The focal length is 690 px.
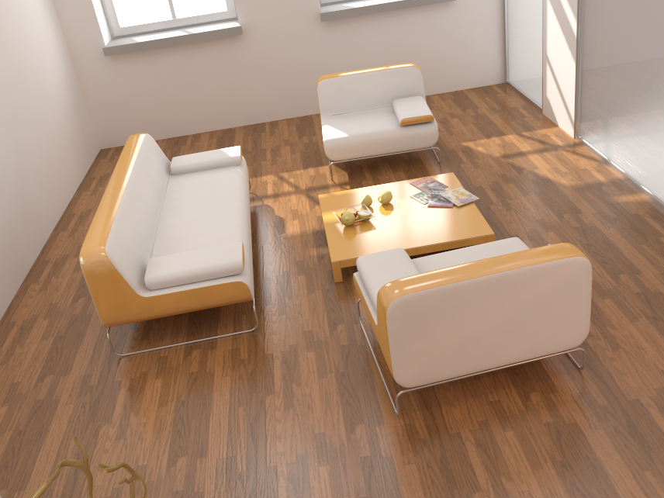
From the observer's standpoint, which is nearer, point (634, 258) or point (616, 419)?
point (616, 419)

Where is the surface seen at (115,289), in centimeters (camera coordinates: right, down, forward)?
(-113, 21, 362)

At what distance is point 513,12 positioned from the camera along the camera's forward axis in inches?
260

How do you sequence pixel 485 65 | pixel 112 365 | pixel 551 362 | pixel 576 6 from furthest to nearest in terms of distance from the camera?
pixel 485 65 → pixel 576 6 → pixel 112 365 → pixel 551 362

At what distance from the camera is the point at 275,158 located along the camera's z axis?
619 centimetres

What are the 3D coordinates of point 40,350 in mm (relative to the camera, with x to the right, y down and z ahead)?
(-1677, 583, 4003)

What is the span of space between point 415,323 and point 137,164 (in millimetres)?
2598

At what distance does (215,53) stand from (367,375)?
446 centimetres

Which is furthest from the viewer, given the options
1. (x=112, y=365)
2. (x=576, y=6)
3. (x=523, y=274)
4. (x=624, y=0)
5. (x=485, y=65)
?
(x=485, y=65)

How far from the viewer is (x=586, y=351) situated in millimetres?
3299

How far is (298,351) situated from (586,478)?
1.57 metres

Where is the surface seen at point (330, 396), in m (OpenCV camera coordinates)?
(-0.01, 0.70, 3.28)

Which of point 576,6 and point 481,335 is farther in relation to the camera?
point 576,6

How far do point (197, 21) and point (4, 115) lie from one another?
2.60 meters

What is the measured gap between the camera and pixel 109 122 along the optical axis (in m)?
7.02

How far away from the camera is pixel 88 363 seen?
3820mm

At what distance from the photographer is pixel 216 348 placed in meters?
3.76

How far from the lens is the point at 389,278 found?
332 centimetres

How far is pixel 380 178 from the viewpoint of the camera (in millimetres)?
5466

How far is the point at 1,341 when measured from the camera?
13.6ft

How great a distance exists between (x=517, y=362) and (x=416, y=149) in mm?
2734

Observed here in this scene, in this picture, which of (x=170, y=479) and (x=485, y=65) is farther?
(x=485, y=65)

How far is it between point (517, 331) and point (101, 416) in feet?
6.68
